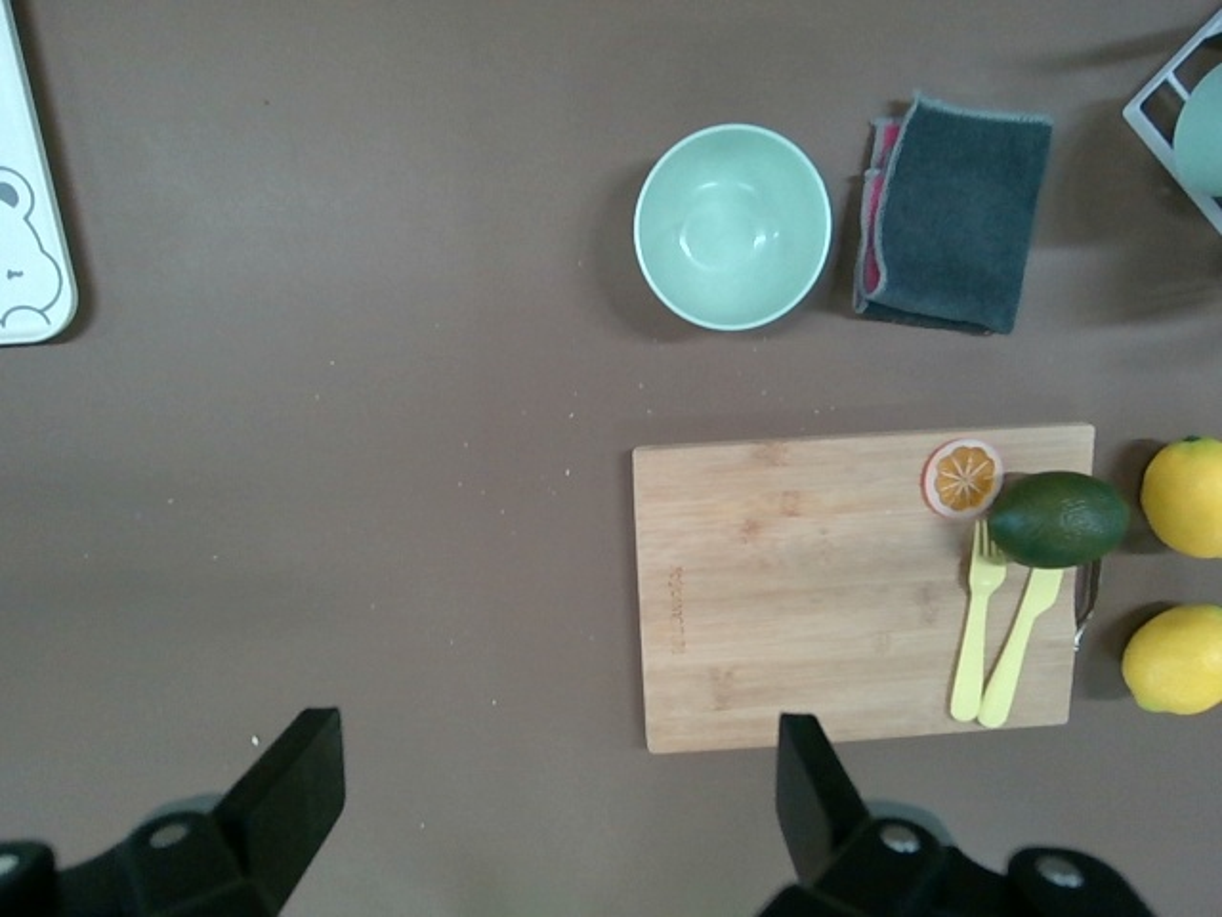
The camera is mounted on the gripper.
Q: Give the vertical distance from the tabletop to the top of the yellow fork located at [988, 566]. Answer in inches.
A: 0.9
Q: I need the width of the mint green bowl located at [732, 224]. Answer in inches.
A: 4.6
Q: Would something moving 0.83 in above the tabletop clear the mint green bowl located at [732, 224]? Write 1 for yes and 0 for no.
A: 0
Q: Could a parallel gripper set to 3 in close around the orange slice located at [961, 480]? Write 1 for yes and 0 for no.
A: 1
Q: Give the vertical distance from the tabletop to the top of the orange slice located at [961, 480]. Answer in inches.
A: 0.8
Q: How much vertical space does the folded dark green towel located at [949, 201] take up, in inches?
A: 1.5
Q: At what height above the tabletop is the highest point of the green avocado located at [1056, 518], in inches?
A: 3.0
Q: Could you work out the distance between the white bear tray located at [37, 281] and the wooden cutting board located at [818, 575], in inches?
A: 22.4
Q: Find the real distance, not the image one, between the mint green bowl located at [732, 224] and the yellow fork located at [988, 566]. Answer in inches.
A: 12.0
